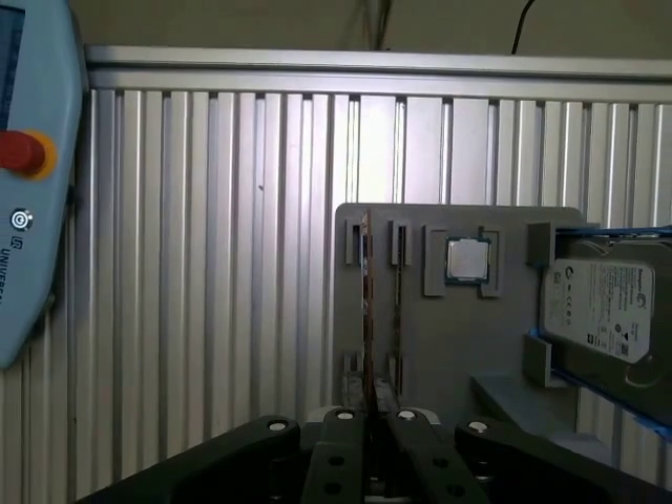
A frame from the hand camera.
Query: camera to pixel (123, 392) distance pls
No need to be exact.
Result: 14 inches
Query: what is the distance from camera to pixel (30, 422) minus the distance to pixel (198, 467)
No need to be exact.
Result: 11 inches
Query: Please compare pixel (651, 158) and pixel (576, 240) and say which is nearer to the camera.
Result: Pixel (576, 240)
